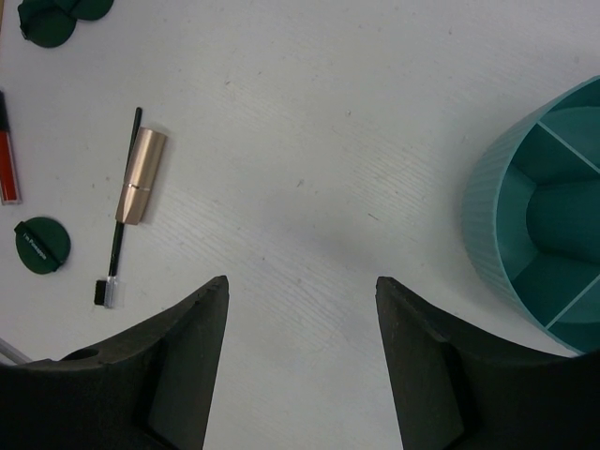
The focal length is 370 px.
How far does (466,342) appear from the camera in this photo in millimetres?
79

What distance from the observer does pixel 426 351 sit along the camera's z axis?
9.0cm

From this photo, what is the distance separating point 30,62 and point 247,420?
0.364m

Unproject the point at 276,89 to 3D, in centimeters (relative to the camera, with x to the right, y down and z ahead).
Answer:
(-2.3, -10.9, 29.0)

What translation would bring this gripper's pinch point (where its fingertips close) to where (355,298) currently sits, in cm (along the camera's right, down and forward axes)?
(4.2, 3.2, 13.8)

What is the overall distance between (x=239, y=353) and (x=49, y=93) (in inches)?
11.08

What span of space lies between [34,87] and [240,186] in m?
0.210

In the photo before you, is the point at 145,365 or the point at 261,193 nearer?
the point at 145,365

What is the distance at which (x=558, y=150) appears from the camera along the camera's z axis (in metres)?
0.181

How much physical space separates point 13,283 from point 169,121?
211 millimetres

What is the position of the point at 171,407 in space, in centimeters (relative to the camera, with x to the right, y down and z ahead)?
(-3.2, 4.3, 8.6)

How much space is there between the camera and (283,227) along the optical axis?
11.56 inches

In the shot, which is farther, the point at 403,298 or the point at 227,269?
the point at 227,269

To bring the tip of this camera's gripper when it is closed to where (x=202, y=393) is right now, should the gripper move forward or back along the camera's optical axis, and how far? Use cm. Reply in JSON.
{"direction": "back", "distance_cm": 3.7}

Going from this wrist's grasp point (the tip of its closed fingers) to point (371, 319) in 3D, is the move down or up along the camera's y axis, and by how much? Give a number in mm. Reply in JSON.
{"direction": "down", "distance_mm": 48}

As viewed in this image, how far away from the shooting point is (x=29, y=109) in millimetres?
325

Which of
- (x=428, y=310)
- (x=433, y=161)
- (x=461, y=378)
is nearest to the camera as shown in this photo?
(x=461, y=378)

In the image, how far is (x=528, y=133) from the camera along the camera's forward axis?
7.38 inches

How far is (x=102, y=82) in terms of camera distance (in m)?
0.312

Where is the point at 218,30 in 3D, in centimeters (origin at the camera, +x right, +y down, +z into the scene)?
(-6.9, -15.9, 29.5)

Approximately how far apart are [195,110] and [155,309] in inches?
6.74

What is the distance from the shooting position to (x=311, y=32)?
11.16 inches

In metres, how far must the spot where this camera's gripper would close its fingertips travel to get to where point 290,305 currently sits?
0.152

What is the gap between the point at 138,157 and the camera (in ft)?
0.960

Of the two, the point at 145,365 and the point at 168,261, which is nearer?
the point at 145,365

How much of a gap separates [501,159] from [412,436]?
14.4 centimetres

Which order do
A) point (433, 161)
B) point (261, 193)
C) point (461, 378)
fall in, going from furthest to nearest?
1. point (261, 193)
2. point (433, 161)
3. point (461, 378)
